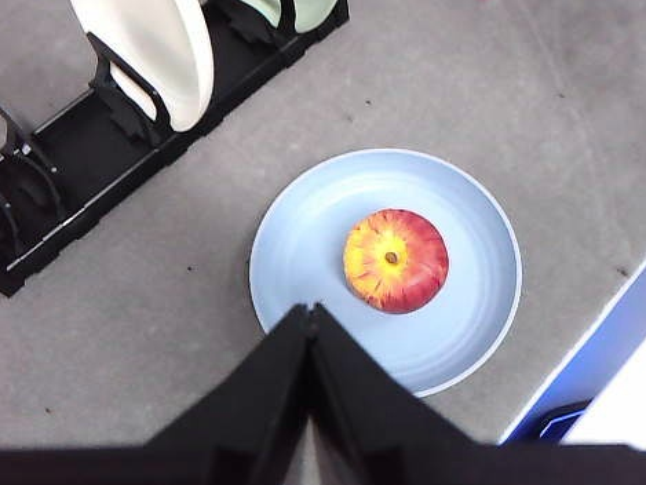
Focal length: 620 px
Input: Is the breadth of the apple smaller than 100mm? Return a boolean.
Output: true
Input: Give the depth of the blue plate relative to the camera. Measure in mm.
Output: 492mm
Input: Determine the distance from the plate rack at (77, 156) to the apple at (394, 259). Measure in mm.
Output: 306mm
